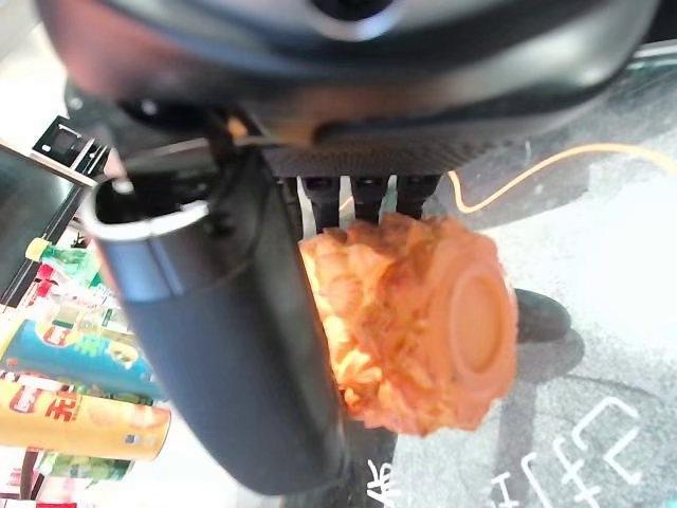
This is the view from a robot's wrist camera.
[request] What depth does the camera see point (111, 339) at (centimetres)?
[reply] roughly 38.8 centimetres
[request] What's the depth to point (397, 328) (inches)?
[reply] roughly 4.1 inches
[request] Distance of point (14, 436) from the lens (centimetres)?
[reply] roughly 29.0 centimetres
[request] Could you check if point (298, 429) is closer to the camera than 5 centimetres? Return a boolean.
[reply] false
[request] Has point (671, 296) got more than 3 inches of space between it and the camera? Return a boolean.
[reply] true
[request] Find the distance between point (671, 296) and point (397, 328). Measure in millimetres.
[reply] roughly 119 millimetres
